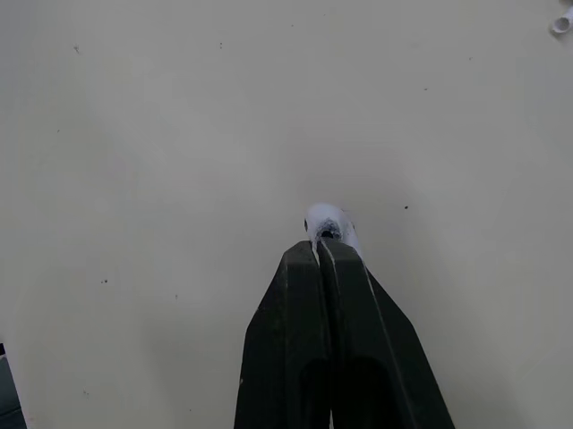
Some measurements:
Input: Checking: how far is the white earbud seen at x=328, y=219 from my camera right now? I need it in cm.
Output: Roughly 10.6 centimetres.
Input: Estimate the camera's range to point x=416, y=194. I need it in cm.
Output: Roughly 11.2 centimetres.
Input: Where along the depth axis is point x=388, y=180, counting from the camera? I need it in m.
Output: Roughly 0.112 metres.
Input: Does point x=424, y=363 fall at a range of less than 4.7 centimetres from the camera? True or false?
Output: False.
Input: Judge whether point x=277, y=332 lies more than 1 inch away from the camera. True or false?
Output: True.
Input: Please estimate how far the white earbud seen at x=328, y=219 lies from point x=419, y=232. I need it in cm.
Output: Roughly 3.0 centimetres.
